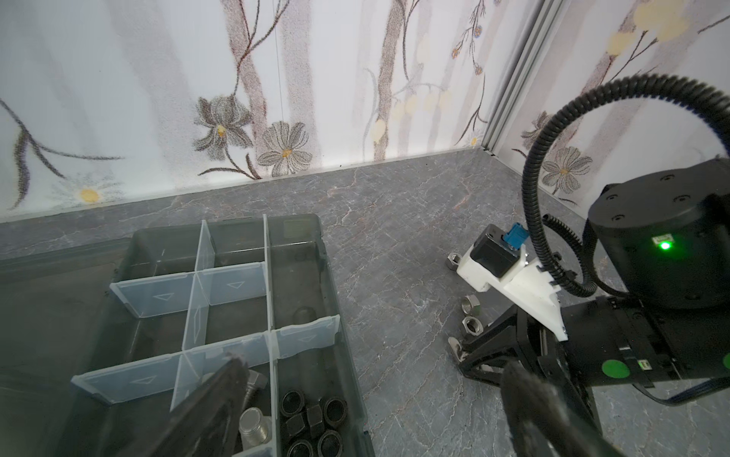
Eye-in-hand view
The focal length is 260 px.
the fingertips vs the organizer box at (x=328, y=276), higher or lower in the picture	Lower.
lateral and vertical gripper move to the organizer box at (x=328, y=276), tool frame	Left 4.7 centimetres / down 8.7 centimetres.
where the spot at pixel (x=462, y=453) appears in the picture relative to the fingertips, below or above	Below.
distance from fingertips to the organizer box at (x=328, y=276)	19.3 centimetres.
